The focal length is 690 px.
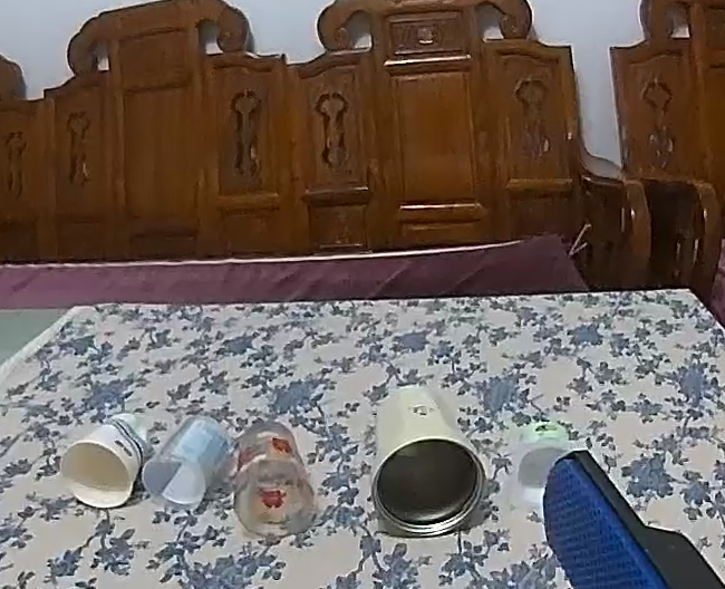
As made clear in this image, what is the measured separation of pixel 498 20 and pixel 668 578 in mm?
1667

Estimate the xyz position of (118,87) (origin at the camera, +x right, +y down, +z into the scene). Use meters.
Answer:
(-0.645, -0.558, 1.703)

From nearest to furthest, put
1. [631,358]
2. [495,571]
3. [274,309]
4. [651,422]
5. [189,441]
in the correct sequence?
[495,571] < [189,441] < [651,422] < [631,358] < [274,309]

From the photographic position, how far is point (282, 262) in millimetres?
1611

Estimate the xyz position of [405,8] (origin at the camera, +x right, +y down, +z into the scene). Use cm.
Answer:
(11.9, -68.9, 156.7)

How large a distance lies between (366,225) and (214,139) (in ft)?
1.464

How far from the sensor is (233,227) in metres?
1.697

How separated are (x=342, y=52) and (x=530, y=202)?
0.580m

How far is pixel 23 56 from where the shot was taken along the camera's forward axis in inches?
68.60

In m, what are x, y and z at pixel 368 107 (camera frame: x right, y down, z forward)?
(0.021, -0.451, 1.627)

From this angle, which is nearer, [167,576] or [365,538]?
[167,576]

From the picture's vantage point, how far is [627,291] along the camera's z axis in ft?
3.528

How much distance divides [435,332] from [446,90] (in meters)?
0.878

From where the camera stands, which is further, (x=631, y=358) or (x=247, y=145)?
(x=247, y=145)

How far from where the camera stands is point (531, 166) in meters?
1.590

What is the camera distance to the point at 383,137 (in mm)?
1632

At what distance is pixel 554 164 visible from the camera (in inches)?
62.22

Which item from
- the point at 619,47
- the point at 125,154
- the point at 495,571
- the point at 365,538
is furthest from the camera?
the point at 125,154

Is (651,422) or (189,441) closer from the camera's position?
(189,441)

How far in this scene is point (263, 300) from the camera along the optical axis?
4.577 feet

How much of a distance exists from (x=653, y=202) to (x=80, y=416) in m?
0.981

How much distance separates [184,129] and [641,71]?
1171 mm

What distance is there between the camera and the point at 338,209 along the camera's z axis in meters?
1.654
